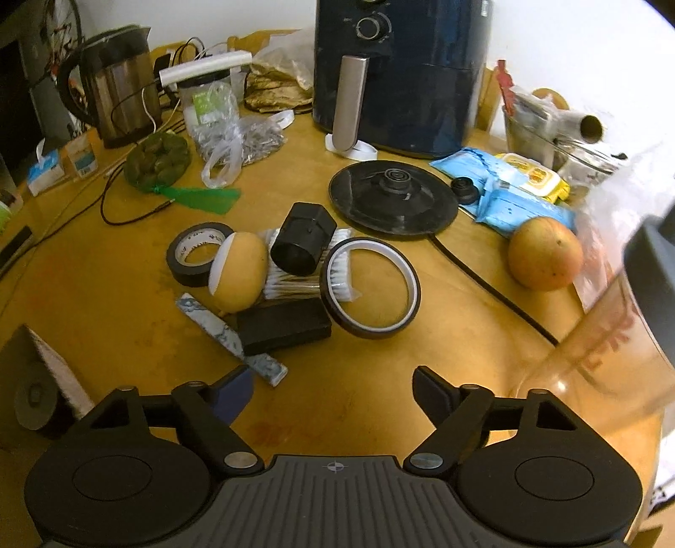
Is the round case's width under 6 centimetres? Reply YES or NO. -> YES
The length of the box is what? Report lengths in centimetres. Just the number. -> 6.9
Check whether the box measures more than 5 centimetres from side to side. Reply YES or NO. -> NO
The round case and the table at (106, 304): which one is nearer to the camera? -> round case
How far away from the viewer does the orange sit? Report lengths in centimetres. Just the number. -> 23.7
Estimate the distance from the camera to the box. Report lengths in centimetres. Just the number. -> 23.1
